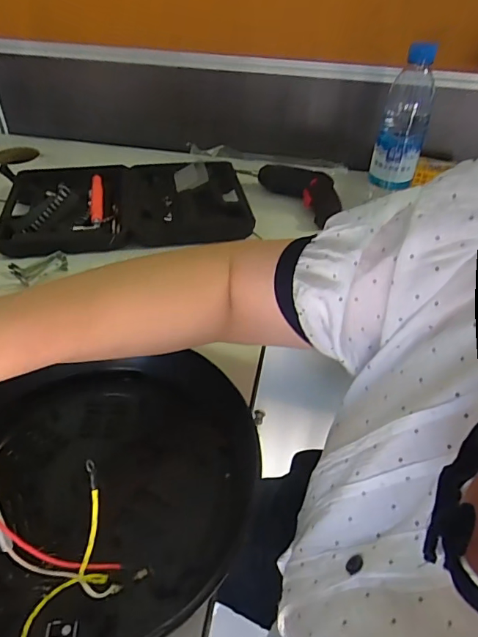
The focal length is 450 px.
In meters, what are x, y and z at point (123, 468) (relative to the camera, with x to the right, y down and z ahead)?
(-0.092, 0.119, 0.356)

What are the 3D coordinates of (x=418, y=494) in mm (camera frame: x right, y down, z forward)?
(97, 95, 241)

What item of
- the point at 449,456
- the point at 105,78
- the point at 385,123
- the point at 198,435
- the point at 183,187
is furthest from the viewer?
the point at 105,78

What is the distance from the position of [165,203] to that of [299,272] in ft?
1.344

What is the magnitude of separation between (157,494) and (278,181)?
519 millimetres

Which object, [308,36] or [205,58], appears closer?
[205,58]

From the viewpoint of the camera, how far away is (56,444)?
0.363 meters

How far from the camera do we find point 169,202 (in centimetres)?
67.3

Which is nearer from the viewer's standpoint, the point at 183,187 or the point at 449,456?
the point at 449,456

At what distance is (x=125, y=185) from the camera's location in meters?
0.698

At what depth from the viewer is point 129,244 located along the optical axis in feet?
1.948

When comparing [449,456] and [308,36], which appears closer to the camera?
[449,456]

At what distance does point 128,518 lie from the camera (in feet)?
1.077

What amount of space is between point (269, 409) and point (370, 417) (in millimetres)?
623

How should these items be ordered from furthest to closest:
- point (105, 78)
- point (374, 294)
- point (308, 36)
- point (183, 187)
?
1. point (308, 36)
2. point (105, 78)
3. point (183, 187)
4. point (374, 294)

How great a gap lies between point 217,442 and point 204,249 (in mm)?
161

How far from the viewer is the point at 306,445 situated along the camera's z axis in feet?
3.008

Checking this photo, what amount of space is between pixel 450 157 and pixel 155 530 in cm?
73.0

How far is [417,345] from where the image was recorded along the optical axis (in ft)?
0.917

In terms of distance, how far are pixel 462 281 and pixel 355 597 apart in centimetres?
18.0

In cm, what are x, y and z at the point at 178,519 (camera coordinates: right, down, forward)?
(-4.5, 14.8, 33.1)

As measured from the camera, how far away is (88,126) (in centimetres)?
87.9

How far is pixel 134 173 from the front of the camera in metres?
0.724
